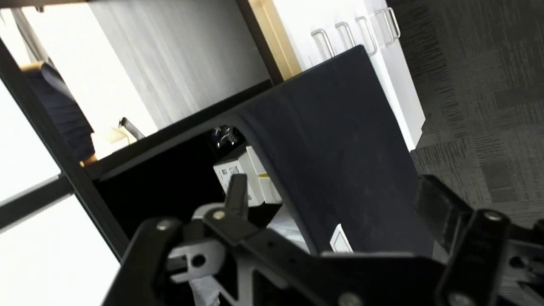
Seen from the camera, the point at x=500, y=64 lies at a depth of 1.15 m.
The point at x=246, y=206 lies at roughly 0.14 m from the camera.
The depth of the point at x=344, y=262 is 0.09 m.
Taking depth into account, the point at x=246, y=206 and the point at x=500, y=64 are 1.37 m apart.
